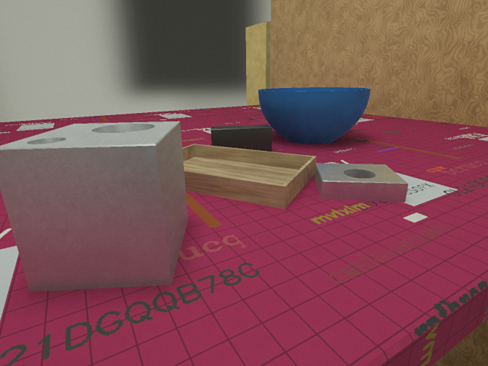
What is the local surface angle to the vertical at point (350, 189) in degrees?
0
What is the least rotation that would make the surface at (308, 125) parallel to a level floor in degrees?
57
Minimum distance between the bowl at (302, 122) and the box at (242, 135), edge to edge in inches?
0.6
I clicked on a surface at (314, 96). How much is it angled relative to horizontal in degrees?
88
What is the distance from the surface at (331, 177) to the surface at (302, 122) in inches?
6.6
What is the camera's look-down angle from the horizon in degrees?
20
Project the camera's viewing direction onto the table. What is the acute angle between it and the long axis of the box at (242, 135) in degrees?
82
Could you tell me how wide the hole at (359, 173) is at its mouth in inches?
1.0
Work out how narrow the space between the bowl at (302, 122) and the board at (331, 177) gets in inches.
4.8
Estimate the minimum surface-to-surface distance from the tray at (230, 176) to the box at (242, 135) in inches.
1.0
